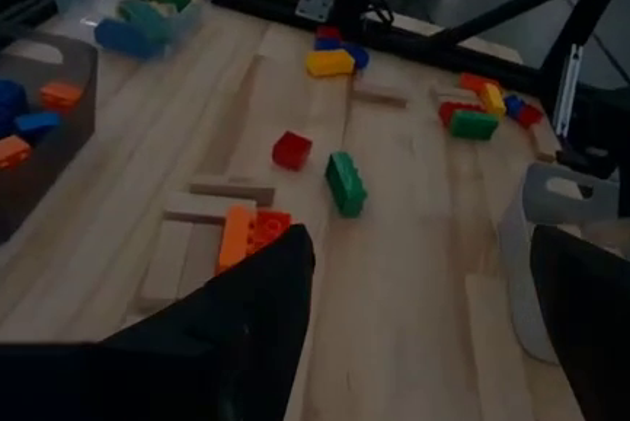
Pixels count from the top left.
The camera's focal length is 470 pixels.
How far must you still advance to be level with the orange brick at (x=6, y=152), in metres?
=> About 0.254 m.
How far should I advance the hand so its fingertips are level with the plain tan wooden block at (x=205, y=185), in metres?
=> About 0.297 m.
Say whether the arm needs to shift left or right to align with the orange brick at (x=6, y=152).
=> Left.
side-to-side offset of the plain tan wooden block at (x=205, y=185) from fingertips
(in metres)
=> Left by 0.174 m.
